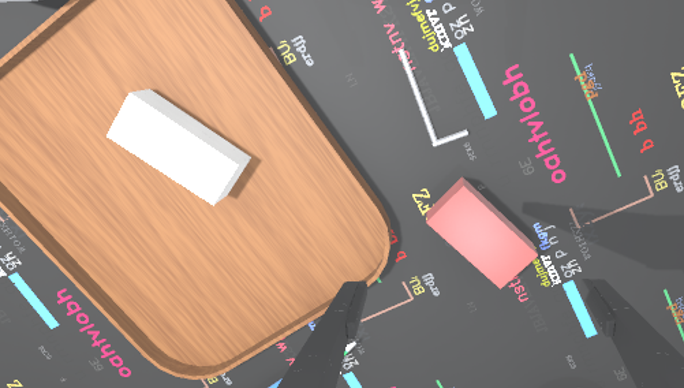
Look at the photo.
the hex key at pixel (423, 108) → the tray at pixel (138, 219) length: 17.6 centimetres
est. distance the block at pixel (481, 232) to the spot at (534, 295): 6.1 centimetres
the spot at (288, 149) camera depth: 26.8 centimetres
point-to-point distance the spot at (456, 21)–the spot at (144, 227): 21.1 centimetres
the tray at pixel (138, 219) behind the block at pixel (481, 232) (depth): 5.5 centimetres
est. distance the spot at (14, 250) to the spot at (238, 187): 14.7 centimetres
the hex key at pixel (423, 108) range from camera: 24.6 centimetres
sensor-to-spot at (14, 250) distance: 32.7 centimetres
